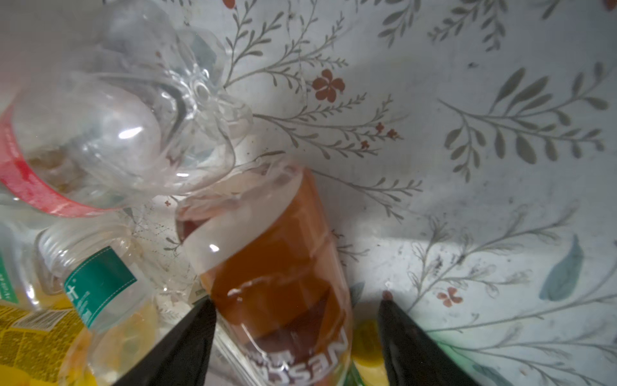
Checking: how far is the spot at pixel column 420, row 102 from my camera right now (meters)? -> approximately 0.101 m
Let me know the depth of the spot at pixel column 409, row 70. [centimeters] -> approximately 9.9 cm
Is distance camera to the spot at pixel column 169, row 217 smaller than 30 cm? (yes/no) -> yes
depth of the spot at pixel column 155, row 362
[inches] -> approximately 2.4 in
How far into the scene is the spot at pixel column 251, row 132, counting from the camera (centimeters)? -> approximately 12.1 cm
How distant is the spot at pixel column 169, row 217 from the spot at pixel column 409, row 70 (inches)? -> approximately 6.4 in
